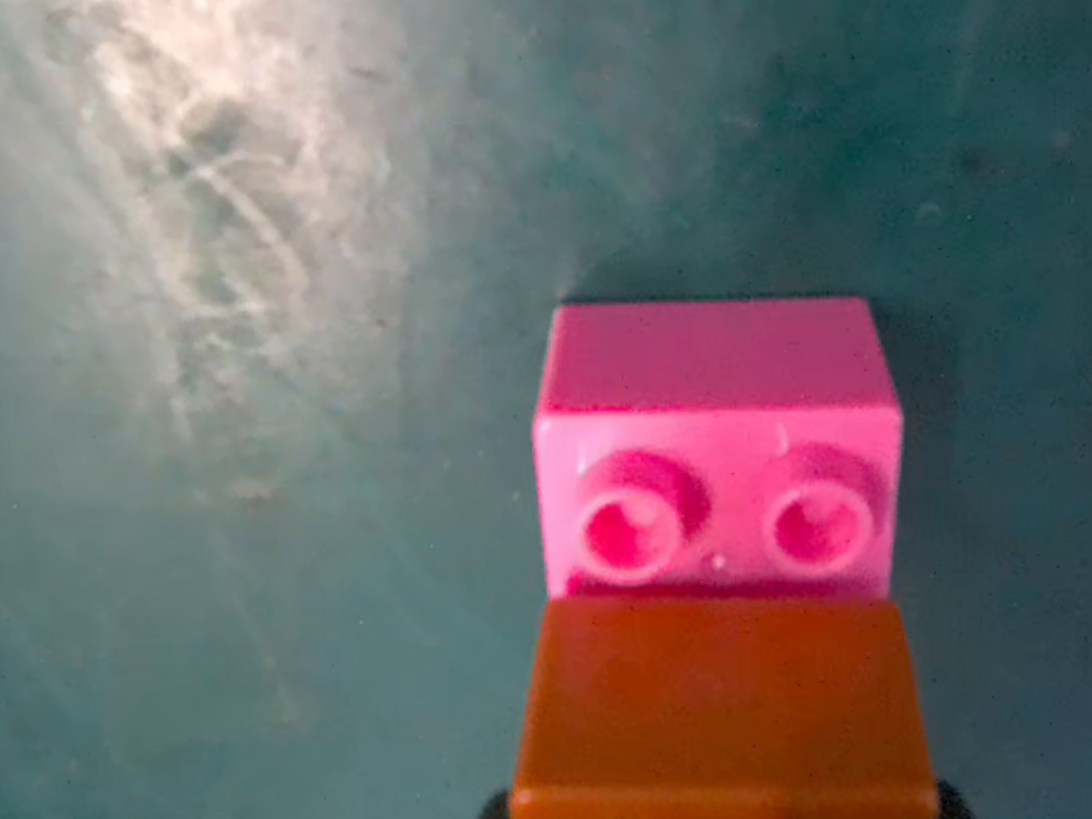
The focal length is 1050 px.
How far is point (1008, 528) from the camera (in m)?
0.120
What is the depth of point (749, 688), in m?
0.083
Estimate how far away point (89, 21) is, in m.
0.091
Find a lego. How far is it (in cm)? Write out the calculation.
Position in the image: (716, 415)
Edges: (534, 448), (899, 448)
Apparent span = 899 − 534 = 365 px
True span ≈ 3.2 cm
Depth = focal length × true span ÷ apparent span = 1050 × 3.2 ÷ 365 = 9.2 cm
